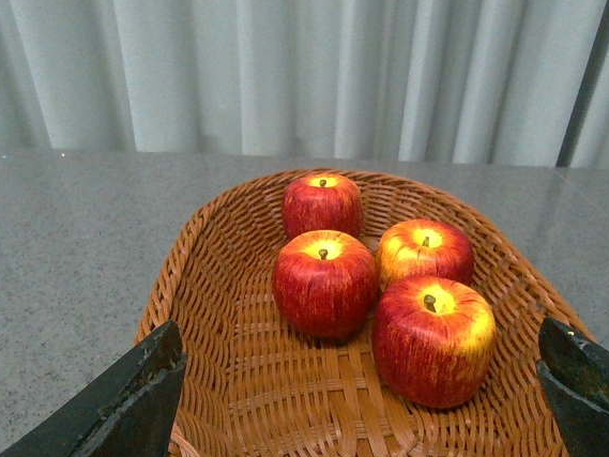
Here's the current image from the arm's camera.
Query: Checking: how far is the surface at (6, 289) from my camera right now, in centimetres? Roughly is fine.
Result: 36
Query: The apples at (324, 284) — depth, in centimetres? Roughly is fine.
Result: 26
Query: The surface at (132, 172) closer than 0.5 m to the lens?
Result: No
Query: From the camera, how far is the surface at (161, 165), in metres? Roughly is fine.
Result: 0.63
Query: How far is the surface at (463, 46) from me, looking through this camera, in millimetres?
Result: 593
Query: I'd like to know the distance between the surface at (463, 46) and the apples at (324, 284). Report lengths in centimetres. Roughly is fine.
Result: 49
